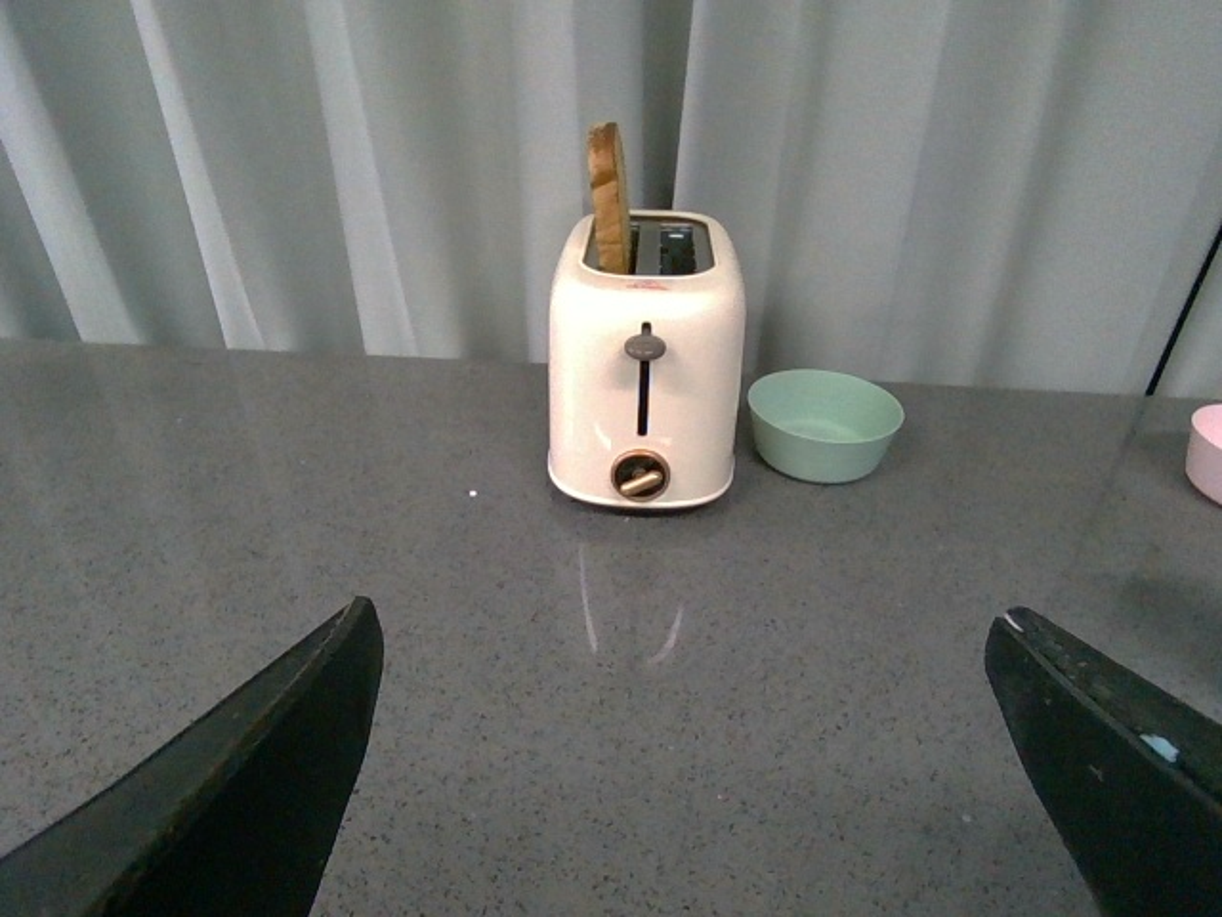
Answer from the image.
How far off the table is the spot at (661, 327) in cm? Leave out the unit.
14.9

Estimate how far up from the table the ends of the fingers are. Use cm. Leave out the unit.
24.1

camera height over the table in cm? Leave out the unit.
31.2

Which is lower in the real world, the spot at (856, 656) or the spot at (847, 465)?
spot at (856, 656)

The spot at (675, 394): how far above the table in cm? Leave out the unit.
10.6

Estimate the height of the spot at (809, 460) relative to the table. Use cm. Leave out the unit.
2.7

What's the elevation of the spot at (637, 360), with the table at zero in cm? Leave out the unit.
13.4

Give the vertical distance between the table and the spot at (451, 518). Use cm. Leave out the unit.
0.0

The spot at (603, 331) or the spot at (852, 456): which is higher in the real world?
spot at (603, 331)

